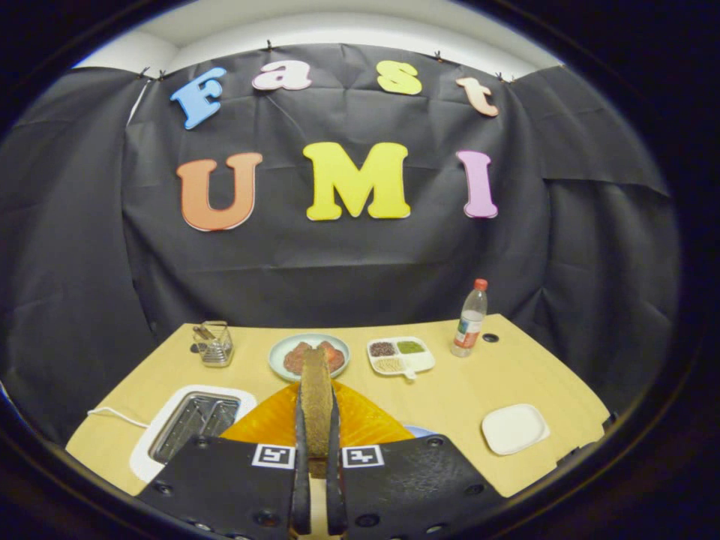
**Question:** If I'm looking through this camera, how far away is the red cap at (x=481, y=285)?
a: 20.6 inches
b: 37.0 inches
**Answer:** a

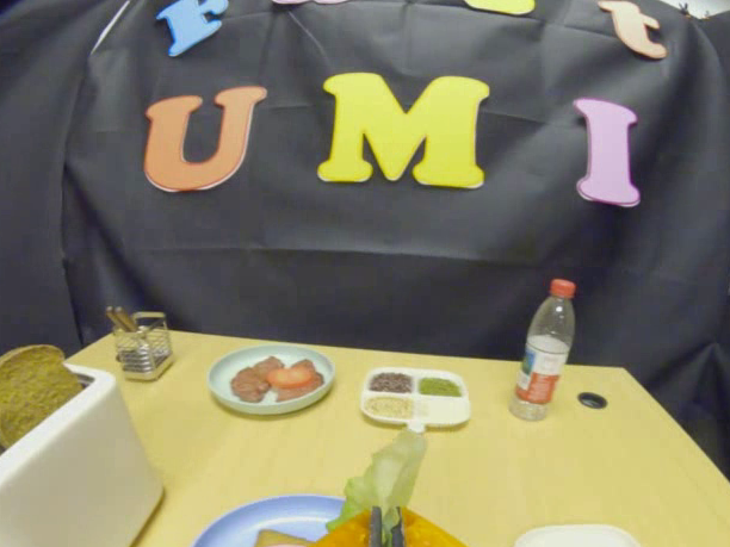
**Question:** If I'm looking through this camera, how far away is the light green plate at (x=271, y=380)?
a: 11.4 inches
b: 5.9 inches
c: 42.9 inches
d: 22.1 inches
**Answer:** d

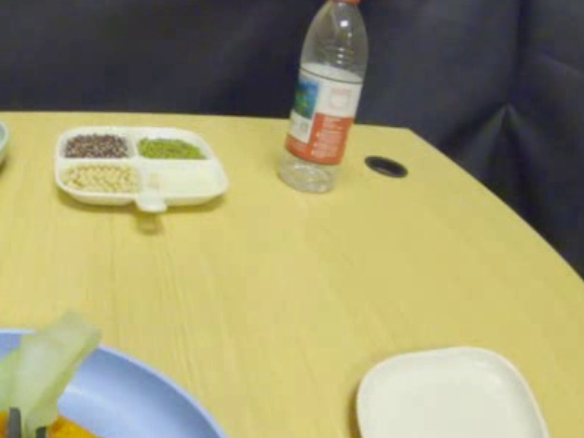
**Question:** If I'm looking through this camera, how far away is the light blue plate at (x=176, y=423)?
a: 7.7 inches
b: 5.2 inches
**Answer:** a

